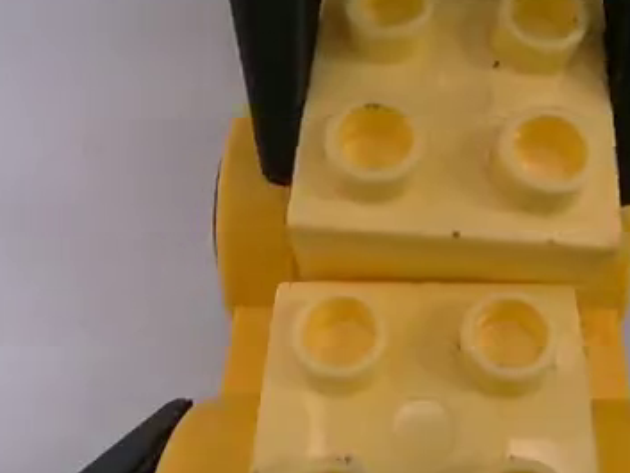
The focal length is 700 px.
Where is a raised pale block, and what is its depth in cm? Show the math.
Pixel: (454, 104)
Endpoints: (305, 109), (613, 118)
Size in the image = sqrt((613 - 305)^2 + (118 - 109)^2) = 308 px
Physical size: about 3.2 cm
Distance from the camera = focal length * physical size / size in the image = 700 * 3.2 / 308 = 7.3 cm
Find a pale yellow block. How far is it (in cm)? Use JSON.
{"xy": [425, 418], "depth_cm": 6.2}
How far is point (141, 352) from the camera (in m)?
0.111
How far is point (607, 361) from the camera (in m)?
0.083
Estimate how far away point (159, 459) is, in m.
0.075
